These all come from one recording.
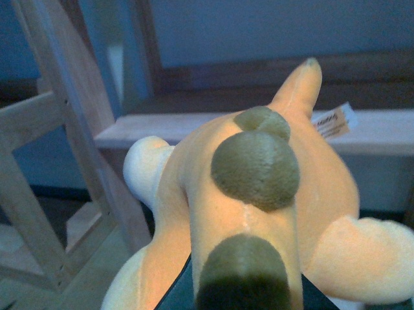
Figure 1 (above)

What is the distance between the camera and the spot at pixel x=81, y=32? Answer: Depth: 37.1 cm.
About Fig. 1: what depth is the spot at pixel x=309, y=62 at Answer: It's roughly 21.3 cm from the lens.
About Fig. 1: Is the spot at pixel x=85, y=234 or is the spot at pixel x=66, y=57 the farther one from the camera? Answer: The more distant is the spot at pixel x=85, y=234.
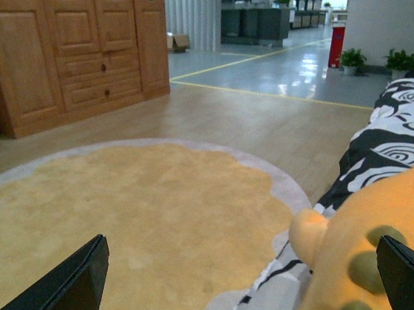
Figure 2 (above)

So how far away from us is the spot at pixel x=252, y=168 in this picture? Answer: Estimated at 172.7 cm.
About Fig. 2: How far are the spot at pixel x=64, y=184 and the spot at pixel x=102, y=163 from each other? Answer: My estimate is 26.2 cm.
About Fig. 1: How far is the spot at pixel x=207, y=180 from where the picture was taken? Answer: Its depth is about 6.8 cm.
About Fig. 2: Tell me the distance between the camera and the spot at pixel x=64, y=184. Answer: Approximately 159.9 cm.
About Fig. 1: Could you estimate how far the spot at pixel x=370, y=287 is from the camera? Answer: The spot at pixel x=370, y=287 sits about 12.5 cm away.
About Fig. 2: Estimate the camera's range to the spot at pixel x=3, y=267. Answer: Roughly 107.5 cm from the viewpoint.
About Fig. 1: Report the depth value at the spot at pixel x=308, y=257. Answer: Around 12.7 cm.
